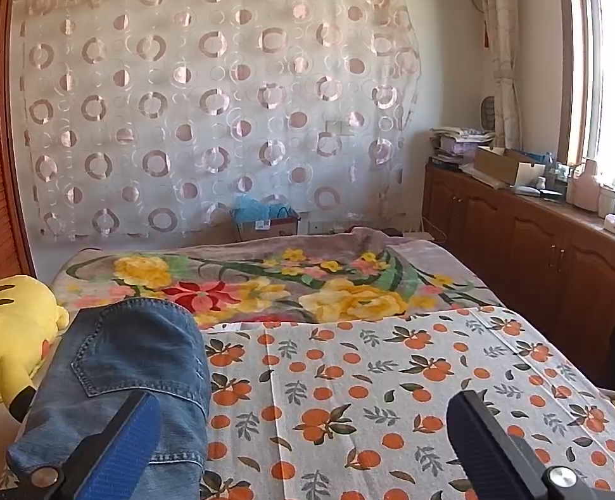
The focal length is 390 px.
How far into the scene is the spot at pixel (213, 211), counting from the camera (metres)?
Its depth is about 2.043 metres.
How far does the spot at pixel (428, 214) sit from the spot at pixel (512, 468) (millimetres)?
2346 millimetres
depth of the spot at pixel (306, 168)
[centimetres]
Close to 210.4 centimetres.
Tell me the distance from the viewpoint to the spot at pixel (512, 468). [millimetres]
70 millimetres or so.
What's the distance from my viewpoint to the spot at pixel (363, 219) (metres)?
Looks like 2.254 metres.
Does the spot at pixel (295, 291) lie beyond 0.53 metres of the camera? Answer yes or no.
yes
